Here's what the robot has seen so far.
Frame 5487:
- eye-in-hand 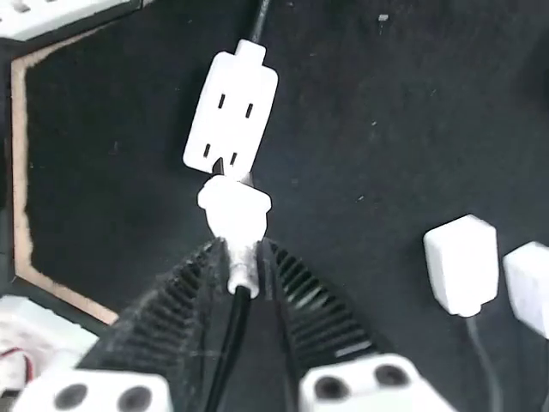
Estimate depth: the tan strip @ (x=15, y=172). 6.8 inches
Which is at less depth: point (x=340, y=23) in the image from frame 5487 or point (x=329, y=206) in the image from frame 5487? point (x=340, y=23) in the image from frame 5487
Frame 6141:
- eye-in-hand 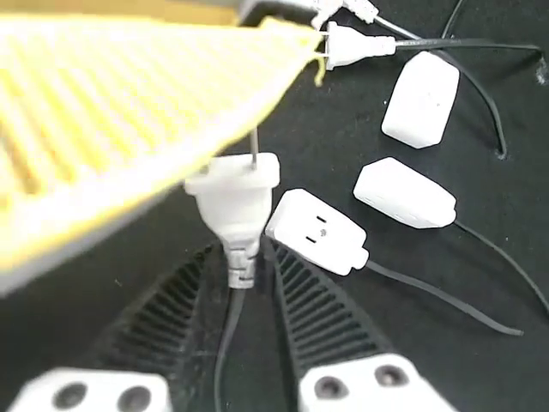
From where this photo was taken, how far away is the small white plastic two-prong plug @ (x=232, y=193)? 4.1 inches
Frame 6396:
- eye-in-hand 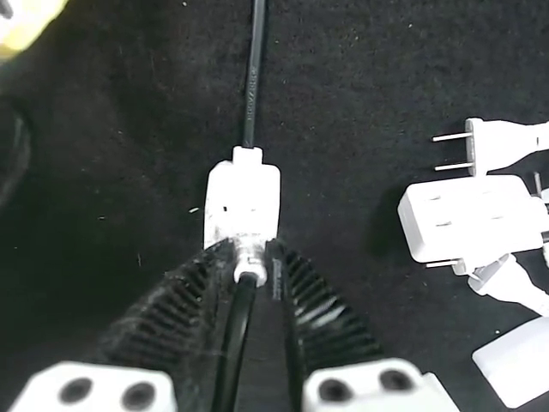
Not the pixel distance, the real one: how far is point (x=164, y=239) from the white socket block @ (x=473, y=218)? 5.2 inches
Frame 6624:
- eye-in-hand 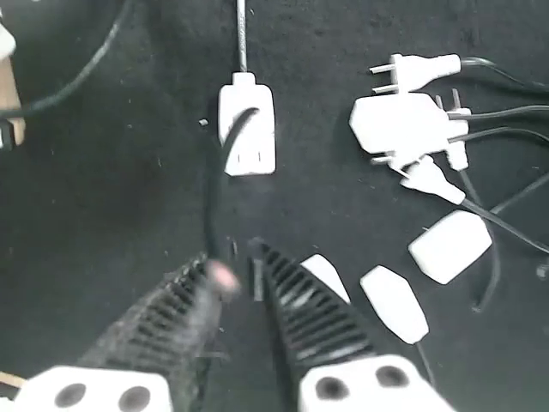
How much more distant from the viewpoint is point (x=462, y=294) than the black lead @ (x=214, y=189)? 2.4 inches
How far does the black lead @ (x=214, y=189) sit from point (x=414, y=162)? 5.2 inches
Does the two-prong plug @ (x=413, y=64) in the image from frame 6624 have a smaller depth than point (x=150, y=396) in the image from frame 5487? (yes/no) no
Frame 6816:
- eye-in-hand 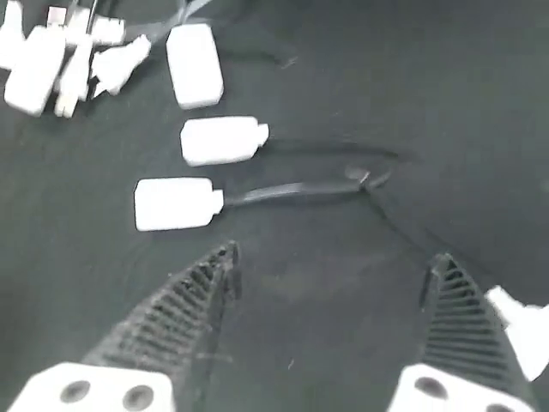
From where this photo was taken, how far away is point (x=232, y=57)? 11.5 inches
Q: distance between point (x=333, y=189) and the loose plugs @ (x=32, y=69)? 8.7 inches
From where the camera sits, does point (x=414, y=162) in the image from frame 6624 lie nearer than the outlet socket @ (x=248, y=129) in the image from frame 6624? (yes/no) no
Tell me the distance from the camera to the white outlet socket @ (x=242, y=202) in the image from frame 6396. 6.0 inches
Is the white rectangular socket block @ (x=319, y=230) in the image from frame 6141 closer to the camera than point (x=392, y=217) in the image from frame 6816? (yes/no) yes
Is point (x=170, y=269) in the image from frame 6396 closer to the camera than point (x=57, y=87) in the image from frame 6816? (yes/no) yes
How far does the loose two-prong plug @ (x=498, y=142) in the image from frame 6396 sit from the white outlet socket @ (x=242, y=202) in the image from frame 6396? 4.0 inches
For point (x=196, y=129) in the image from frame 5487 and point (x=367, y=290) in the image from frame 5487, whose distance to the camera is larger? point (x=367, y=290) in the image from frame 5487
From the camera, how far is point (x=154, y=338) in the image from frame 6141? 3.4 inches
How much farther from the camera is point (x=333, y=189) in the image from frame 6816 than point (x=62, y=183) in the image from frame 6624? 2.9 inches
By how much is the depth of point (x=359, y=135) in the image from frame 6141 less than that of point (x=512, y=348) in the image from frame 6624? 3.7 inches
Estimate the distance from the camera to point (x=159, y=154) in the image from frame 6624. 9.0 inches
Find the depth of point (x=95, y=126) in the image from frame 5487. 6.8 inches
